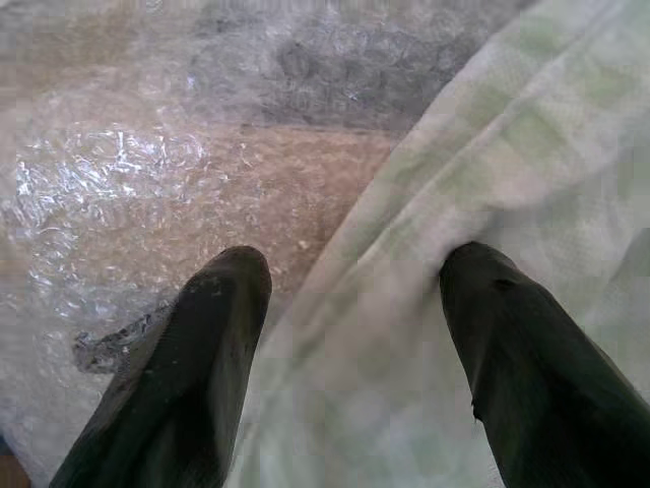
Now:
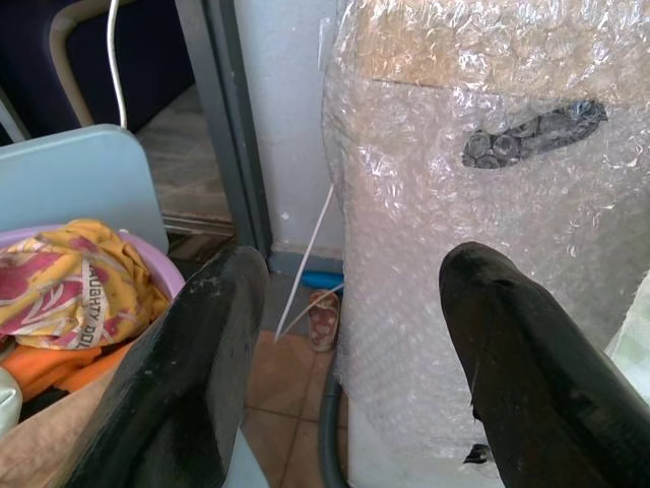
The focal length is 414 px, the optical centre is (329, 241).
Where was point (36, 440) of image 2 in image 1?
out of view
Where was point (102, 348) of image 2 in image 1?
out of view
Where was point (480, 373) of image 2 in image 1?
on the gripper
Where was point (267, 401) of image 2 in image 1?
out of view
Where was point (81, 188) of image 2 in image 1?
out of view
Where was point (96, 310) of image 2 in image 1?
out of view
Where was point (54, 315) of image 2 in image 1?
out of view
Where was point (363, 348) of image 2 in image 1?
out of view
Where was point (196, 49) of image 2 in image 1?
out of view
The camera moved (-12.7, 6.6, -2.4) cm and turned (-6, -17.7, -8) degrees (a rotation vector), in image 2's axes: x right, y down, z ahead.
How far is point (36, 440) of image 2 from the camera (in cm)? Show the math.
Match in image 1: out of view, so can't triangulate
Estimated depth ~ 24.0 cm
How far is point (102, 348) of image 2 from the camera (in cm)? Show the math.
Match in image 1: out of view, so can't triangulate
Estimated depth ~ 31.8 cm
